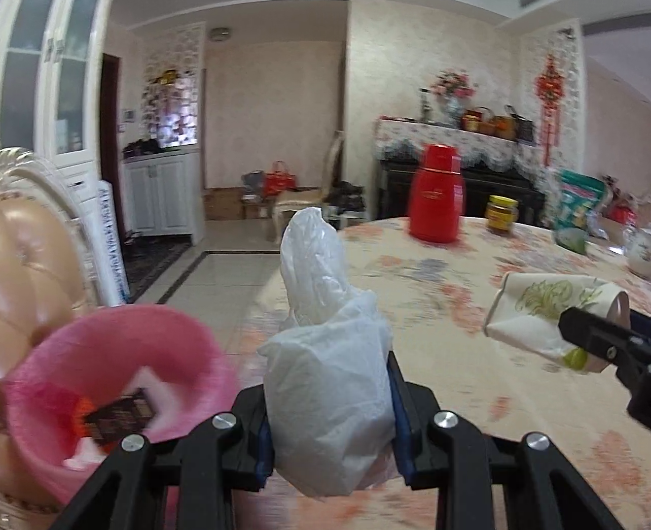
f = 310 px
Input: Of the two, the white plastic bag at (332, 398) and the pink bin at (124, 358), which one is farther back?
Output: the pink bin
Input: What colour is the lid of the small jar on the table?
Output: Yellow
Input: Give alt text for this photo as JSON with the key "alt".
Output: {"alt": "A robot gripper holds a white plastic bag near a table with a floral cloth and a pink bin."}
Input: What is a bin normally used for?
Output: It is used for holding rubbish until it is thrown out.
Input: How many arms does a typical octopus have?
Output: Eight
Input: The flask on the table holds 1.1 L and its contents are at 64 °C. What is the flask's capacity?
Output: 1.1 L
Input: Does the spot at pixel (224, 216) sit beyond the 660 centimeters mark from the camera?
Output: nope
